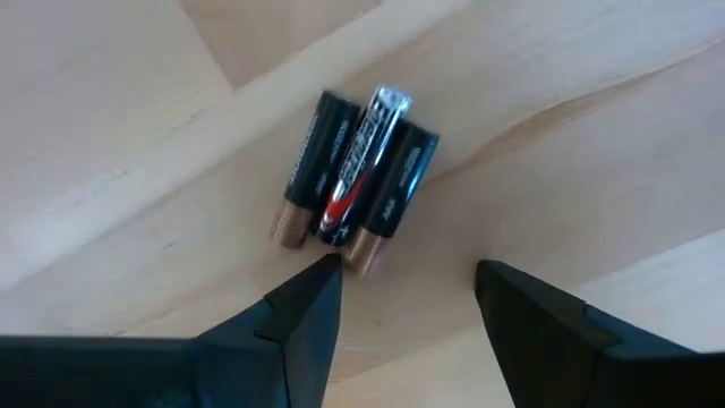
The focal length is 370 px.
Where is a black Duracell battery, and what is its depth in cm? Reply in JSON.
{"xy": [406, 170], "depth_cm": 9.2}
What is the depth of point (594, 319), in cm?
6.5
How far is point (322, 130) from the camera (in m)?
0.091
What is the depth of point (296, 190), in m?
0.097
